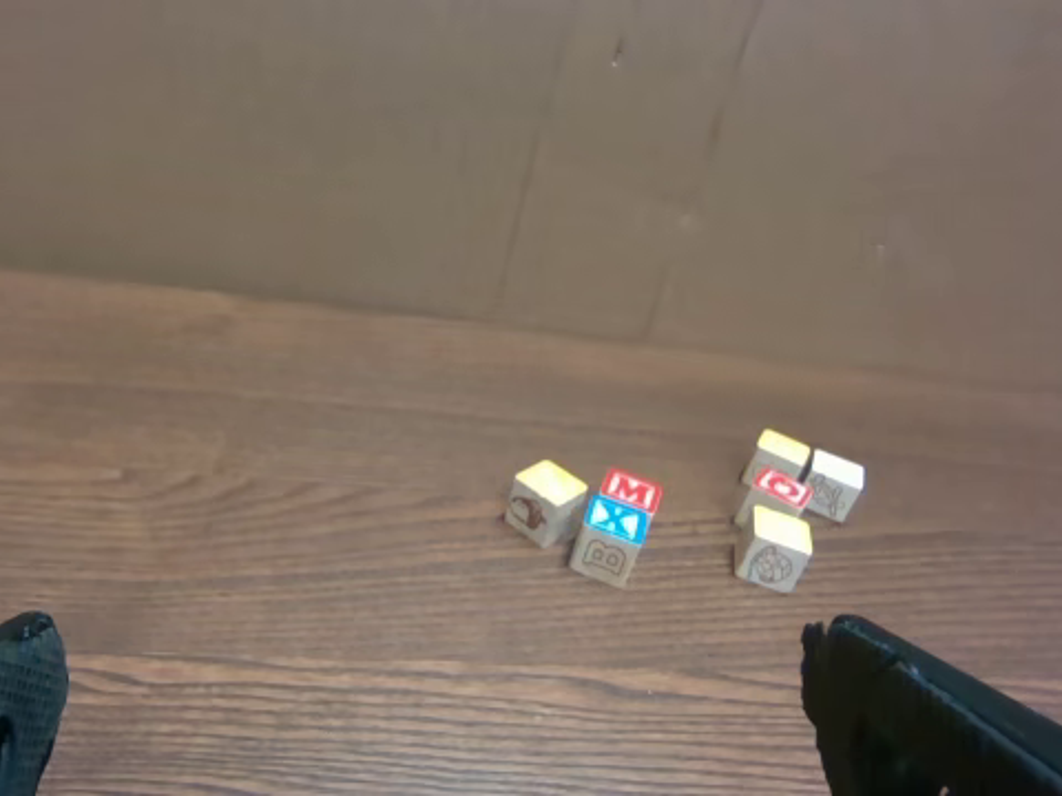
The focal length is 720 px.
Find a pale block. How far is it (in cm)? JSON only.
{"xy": [775, 540], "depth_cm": 37.1}
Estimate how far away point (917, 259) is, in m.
0.651
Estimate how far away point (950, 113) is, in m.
0.587
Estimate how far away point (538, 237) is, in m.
0.603
